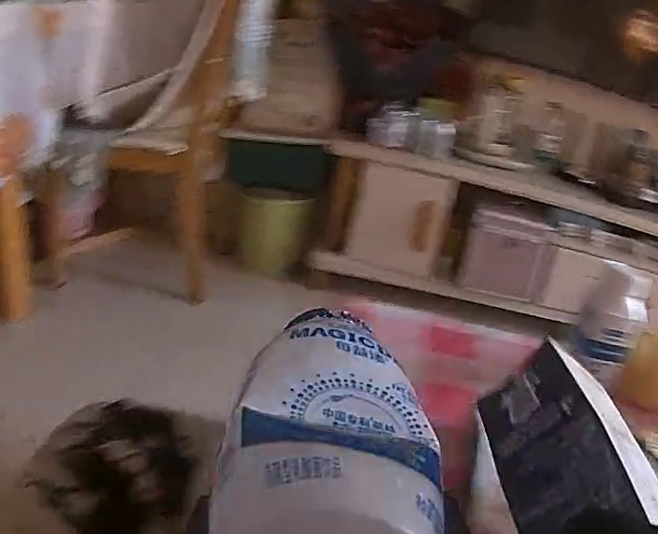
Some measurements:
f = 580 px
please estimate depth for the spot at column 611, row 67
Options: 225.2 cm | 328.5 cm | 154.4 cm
154.4 cm
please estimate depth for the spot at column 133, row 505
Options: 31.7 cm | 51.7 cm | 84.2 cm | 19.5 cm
51.7 cm
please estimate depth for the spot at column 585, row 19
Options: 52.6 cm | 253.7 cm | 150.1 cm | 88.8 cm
150.1 cm
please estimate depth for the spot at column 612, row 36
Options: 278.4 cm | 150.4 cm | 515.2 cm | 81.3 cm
150.4 cm
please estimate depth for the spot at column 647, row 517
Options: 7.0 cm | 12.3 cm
12.3 cm
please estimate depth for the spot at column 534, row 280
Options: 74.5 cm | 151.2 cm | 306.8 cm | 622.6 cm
151.2 cm
